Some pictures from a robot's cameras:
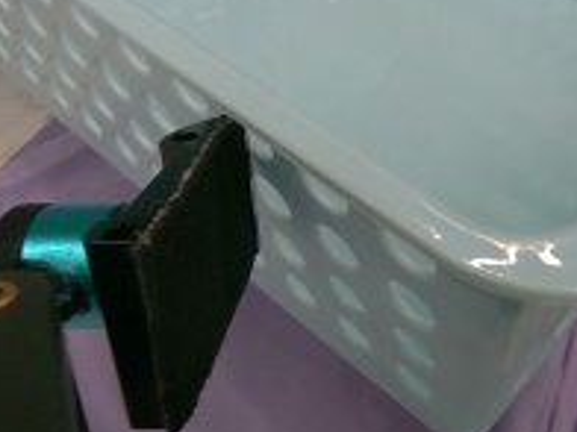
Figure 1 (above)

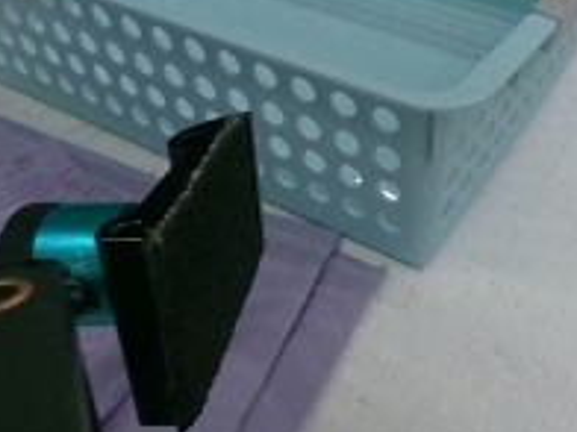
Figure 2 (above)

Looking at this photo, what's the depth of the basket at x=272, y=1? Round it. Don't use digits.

thirty-eight centimetres

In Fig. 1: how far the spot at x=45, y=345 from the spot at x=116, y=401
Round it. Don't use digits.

thirteen centimetres

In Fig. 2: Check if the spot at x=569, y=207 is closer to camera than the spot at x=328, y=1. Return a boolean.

true

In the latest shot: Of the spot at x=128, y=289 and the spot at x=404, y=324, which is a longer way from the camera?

the spot at x=404, y=324

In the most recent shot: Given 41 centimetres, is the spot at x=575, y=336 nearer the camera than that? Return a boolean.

true

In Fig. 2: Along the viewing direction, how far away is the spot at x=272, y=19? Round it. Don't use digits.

thirty-seven centimetres

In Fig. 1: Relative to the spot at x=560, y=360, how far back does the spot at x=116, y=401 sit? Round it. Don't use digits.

three centimetres

